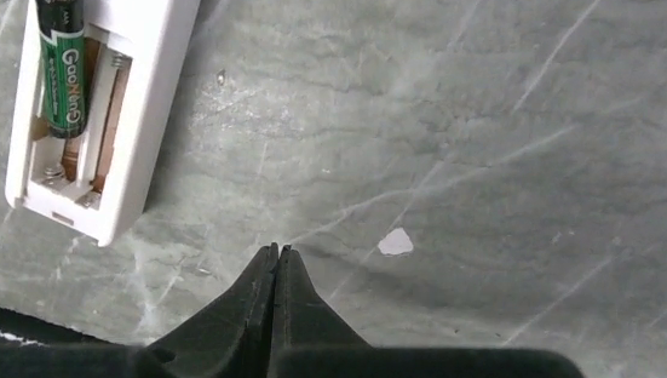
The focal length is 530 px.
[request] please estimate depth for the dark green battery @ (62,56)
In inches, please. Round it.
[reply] 5in
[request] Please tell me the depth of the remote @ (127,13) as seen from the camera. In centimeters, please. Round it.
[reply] 12cm
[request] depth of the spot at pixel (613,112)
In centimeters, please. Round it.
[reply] 13cm
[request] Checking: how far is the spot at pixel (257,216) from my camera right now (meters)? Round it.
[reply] 0.16m
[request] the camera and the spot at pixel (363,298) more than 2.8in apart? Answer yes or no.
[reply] Yes
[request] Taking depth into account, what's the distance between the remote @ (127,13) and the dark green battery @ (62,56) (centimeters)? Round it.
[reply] 2cm
